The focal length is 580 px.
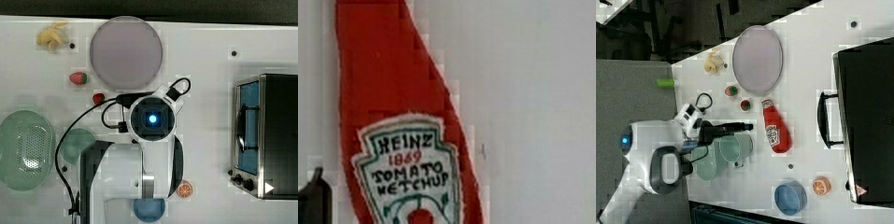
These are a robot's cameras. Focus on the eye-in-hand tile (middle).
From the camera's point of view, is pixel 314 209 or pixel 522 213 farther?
pixel 522 213

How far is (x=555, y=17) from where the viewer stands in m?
0.372

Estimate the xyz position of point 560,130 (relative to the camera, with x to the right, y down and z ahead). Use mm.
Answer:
(67, 10, 365)

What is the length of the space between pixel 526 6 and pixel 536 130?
0.076m

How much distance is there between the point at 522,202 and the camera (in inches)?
14.08

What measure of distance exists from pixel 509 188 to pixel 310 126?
123 mm

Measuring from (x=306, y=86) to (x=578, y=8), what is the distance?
173mm

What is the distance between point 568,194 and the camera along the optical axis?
0.363 m

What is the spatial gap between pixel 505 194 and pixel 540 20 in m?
0.108

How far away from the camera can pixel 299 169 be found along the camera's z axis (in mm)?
340

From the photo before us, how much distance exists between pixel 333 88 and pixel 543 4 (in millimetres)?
139

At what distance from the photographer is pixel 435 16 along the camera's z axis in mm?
358

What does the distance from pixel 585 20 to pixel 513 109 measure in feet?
0.235

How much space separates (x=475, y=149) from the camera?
1.166ft

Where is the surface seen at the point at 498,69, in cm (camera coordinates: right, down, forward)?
(3.0, -2.6, 36.2)

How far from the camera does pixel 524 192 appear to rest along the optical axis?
1.176ft

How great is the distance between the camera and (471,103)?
357mm

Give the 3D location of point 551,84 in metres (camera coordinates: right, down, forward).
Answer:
(0.062, -0.017, 0.367)

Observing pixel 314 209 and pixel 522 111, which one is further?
pixel 522 111

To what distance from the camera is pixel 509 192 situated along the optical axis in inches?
14.04
